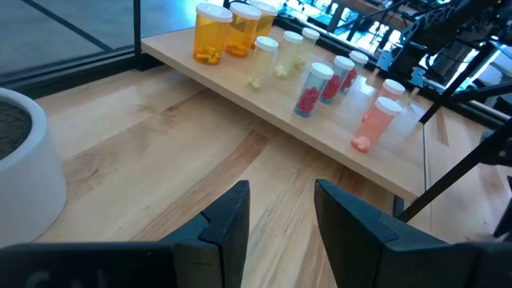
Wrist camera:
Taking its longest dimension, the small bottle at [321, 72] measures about 6 centimetres.
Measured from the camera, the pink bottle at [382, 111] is 27 centimetres away.
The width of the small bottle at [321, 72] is 2 centimetres.
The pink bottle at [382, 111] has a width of 2 centimetres.
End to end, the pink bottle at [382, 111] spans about 6 centimetres.
